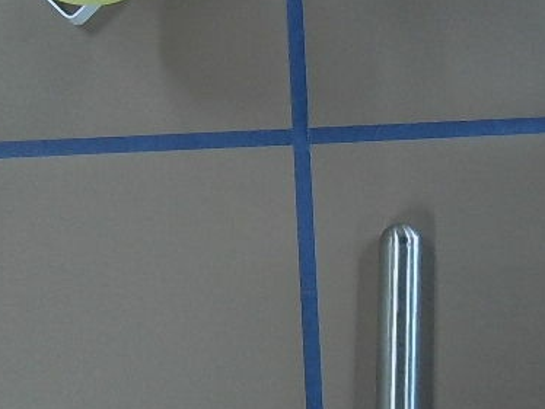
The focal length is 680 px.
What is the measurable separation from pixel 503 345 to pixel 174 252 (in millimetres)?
202

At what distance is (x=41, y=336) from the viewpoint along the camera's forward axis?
0.401 meters

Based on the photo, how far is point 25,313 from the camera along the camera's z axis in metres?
0.402

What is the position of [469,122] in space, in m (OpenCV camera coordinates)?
(0.117, -0.049, 0.399)

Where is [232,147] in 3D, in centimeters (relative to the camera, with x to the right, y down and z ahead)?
(-2.3, -3.3, 40.2)

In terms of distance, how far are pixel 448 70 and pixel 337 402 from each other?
0.207 m

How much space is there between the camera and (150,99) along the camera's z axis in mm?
405

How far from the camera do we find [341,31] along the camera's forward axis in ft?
1.323

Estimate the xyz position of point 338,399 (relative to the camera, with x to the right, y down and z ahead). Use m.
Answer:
(0.039, 0.115, 0.394)

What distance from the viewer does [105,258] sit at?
402 millimetres

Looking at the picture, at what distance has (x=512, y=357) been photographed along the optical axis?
1.285 feet

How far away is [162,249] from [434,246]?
160 millimetres

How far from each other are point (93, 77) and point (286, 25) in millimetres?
117

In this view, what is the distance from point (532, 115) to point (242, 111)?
17.2 cm

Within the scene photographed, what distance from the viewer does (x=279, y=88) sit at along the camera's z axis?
40.3 centimetres

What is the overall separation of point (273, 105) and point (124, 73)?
3.52 inches

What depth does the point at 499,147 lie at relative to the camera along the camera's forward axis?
15.65 inches

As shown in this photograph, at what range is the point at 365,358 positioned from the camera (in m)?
0.394
